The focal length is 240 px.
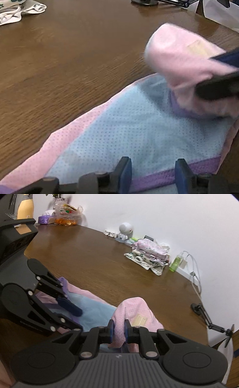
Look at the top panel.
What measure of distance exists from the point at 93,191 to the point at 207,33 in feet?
1.225

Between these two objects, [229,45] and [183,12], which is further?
[183,12]

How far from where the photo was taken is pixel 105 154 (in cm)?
16.8

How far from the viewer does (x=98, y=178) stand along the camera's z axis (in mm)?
101

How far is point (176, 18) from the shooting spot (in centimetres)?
42.8

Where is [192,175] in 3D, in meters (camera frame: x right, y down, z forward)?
(0.035, 0.038, 0.106)

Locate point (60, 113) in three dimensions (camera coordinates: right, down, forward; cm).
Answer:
(-5.5, 1.5, 21.4)

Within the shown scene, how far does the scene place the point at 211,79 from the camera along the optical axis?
156 mm

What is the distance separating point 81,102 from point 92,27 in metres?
0.179

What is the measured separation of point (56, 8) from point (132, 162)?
37.3 cm

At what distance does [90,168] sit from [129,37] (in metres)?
0.232

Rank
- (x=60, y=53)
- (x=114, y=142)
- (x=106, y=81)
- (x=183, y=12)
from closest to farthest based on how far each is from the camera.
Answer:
1. (x=114, y=142)
2. (x=106, y=81)
3. (x=60, y=53)
4. (x=183, y=12)

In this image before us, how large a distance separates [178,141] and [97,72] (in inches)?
5.04

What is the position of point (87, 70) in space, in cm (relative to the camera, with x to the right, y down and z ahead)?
(-3.7, -3.0, 26.9)

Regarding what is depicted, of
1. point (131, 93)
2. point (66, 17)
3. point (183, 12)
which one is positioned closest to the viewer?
point (131, 93)

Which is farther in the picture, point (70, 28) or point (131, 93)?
point (70, 28)

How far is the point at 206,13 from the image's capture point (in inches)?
28.43

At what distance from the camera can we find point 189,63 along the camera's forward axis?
0.550 feet

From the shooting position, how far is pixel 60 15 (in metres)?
0.405

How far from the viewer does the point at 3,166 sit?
16.5cm

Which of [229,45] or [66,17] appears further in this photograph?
[66,17]

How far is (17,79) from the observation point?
9.91 inches

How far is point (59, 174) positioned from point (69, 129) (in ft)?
0.145
